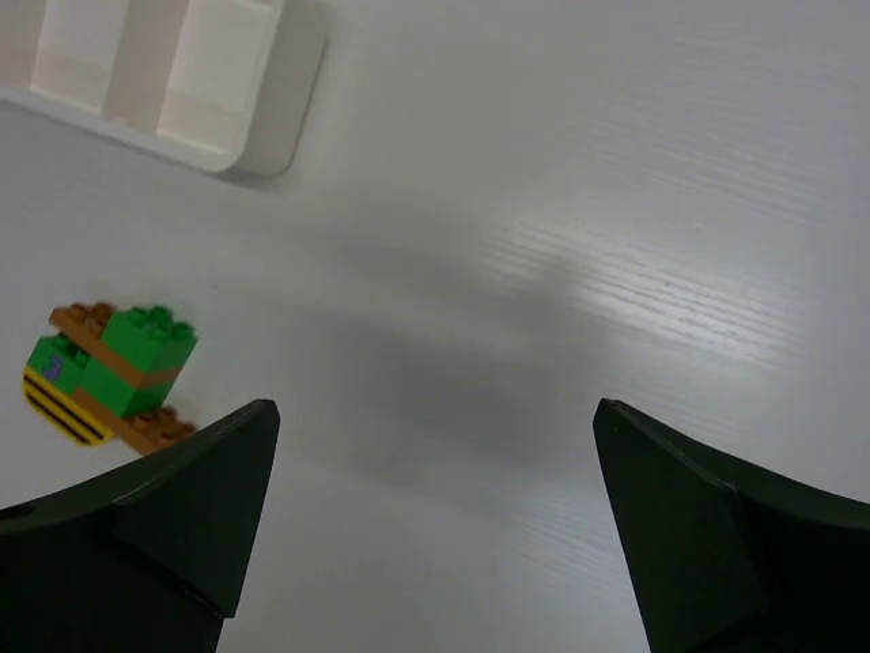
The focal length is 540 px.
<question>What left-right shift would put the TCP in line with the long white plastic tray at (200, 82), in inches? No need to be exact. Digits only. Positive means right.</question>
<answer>-5</answer>
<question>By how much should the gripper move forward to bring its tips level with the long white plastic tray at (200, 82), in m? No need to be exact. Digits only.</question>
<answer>0.21</answer>
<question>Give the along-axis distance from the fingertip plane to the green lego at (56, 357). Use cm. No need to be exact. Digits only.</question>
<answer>9</answer>
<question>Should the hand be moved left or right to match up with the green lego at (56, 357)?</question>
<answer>left</answer>
